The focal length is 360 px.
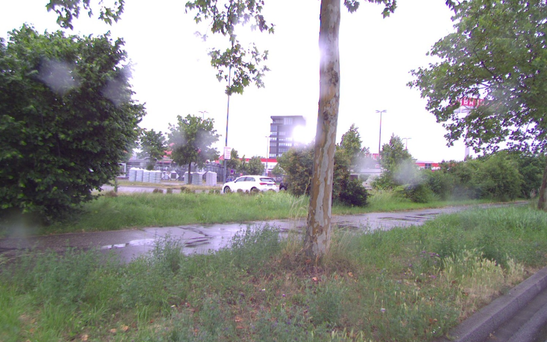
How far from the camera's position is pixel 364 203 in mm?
19188

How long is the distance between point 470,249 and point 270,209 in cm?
866

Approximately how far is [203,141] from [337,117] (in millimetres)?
32078

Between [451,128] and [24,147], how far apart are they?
700 inches

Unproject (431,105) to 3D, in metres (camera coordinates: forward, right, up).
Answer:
(15.57, 6.37, 2.54)

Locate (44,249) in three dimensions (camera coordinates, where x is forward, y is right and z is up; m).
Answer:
(6.31, -4.20, -1.38)

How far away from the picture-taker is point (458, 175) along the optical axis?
96.6ft

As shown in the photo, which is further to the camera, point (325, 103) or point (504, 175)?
point (504, 175)

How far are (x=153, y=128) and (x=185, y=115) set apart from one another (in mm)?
22327

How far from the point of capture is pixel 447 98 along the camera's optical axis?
17.3 m

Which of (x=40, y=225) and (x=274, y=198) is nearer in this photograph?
(x=40, y=225)

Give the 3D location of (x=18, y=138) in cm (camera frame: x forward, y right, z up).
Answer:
(736, -545, 68)

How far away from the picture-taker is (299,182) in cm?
1839

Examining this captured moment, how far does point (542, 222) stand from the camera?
35.4 feet

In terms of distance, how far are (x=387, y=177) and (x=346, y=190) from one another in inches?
327

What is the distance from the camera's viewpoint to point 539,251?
7.57 meters

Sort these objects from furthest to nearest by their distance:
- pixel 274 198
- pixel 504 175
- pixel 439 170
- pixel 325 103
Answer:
pixel 504 175
pixel 439 170
pixel 274 198
pixel 325 103

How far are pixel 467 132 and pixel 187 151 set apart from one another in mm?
25493

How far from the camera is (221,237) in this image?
864cm

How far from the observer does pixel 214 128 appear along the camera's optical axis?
37488mm

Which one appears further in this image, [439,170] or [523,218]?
[439,170]

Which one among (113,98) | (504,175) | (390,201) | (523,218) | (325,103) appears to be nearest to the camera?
(325,103)

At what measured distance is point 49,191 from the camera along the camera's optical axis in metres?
7.84
